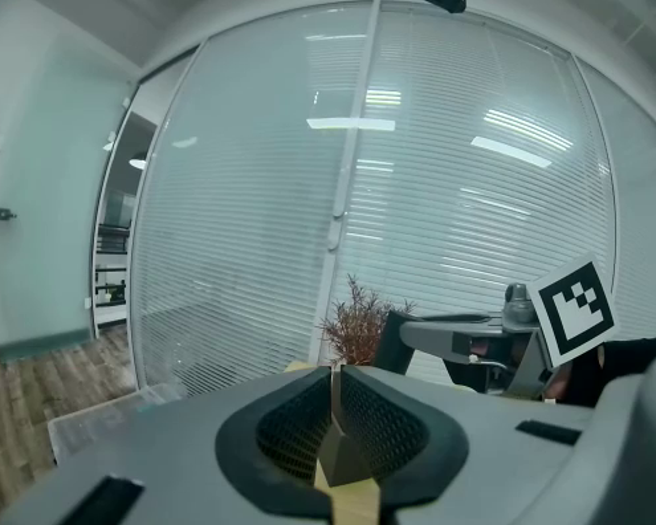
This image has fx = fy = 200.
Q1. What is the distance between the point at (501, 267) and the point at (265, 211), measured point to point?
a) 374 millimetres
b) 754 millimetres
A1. b

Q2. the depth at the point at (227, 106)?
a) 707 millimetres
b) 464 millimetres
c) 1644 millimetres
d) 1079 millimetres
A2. a

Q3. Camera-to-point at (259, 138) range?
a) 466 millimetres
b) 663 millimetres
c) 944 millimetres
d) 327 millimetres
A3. b

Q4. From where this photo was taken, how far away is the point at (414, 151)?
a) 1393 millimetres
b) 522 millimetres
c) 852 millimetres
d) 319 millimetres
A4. b

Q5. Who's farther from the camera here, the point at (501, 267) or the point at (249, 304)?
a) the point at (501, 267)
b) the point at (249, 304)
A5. b

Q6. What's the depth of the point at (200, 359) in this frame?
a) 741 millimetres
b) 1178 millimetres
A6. a

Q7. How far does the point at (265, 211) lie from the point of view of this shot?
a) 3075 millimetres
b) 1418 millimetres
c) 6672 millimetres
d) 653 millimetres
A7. d

